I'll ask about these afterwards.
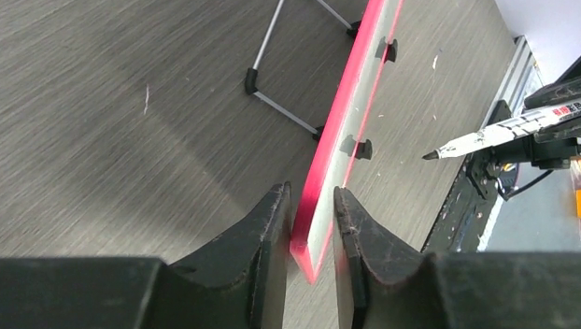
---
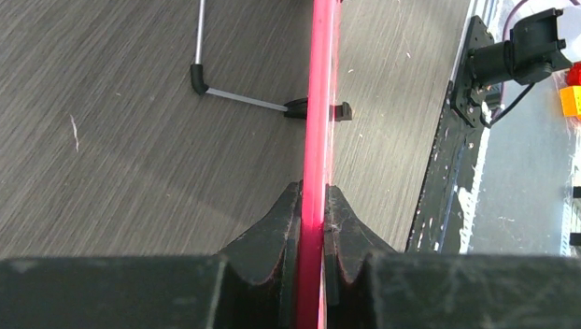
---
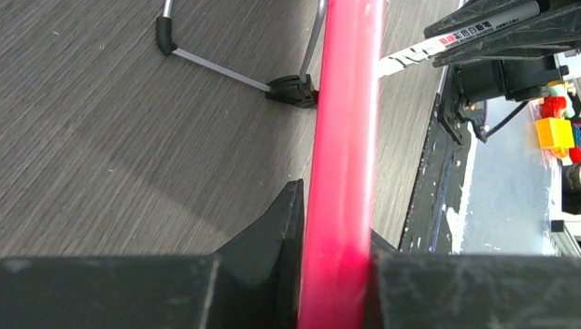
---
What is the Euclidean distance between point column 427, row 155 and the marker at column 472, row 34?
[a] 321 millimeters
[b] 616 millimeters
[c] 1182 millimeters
a
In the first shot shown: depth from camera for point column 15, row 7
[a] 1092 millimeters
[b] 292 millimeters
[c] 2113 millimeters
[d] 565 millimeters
b
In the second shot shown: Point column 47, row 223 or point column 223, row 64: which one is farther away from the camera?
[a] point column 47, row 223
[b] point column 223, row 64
b
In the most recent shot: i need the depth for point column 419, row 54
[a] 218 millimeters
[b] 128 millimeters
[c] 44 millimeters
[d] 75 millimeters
a
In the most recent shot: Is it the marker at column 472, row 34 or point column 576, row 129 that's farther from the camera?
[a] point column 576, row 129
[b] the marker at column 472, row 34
a
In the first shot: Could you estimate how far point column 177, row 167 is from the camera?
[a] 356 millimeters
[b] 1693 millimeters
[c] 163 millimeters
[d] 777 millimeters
a
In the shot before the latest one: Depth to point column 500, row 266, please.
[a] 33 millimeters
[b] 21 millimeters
a
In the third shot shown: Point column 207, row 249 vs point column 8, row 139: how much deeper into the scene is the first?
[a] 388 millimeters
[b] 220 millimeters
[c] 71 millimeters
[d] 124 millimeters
c
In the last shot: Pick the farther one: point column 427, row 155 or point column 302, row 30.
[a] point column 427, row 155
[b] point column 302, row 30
a
